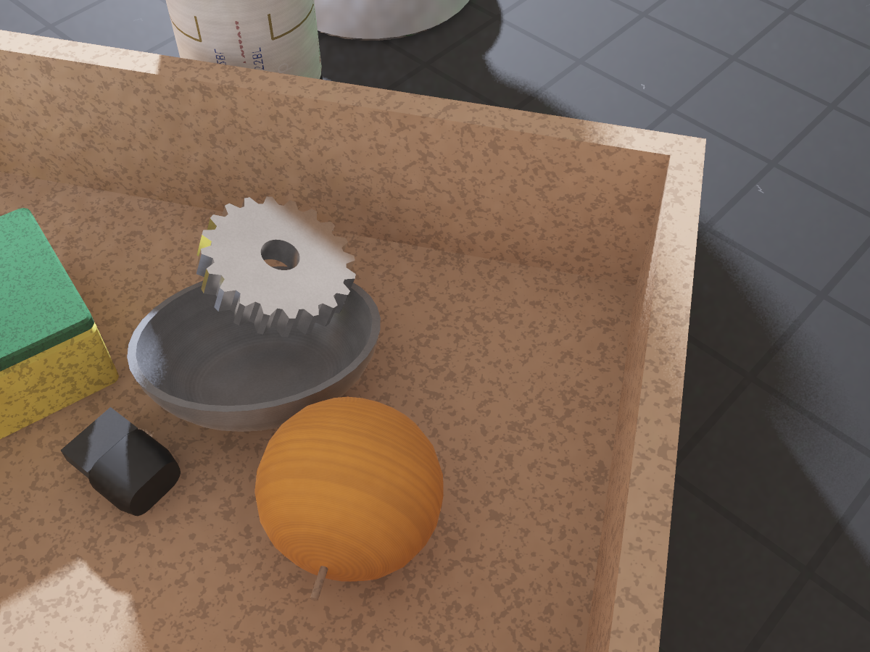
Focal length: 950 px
the plug at [123, 463] distance from viewpoint: 0.324 meters.
depth at the gear at [264, 285]: 0.337 meters.
the bowl at [247, 361] camera depth: 0.364 meters.
measured depth of point [449, 499]: 0.335 meters.
estimated 3D distance, the bowl at [247, 361] to the plug at [123, 463]: 0.063 meters.
range point [351, 499] to the gear at [264, 285]: 0.097 meters.
point [93, 301] depth value: 0.390 meters.
point [351, 499] depth (from camera): 0.274 meters.
